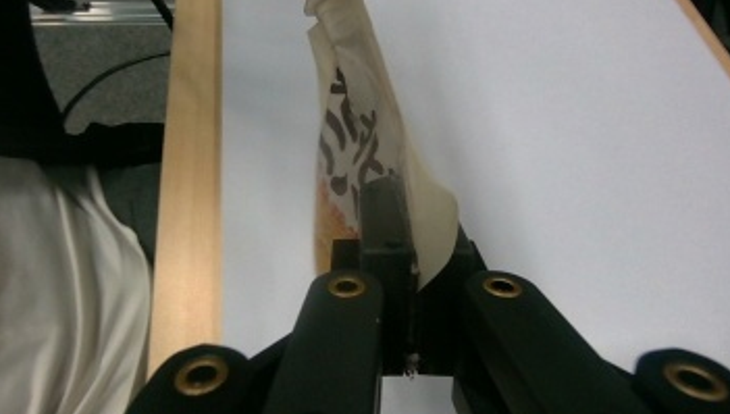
estimated 3D distance, the packet at pixel (365, 142) to pixel (622, 67): 439 millimetres.
measured depth of the packet at pixel (365, 142): 111 millimetres.
pixel (622, 67) observed depth: 447 millimetres.
estimated depth of pixel (48, 67): 1174 millimetres.
depth to pixel (40, 354): 281 millimetres.
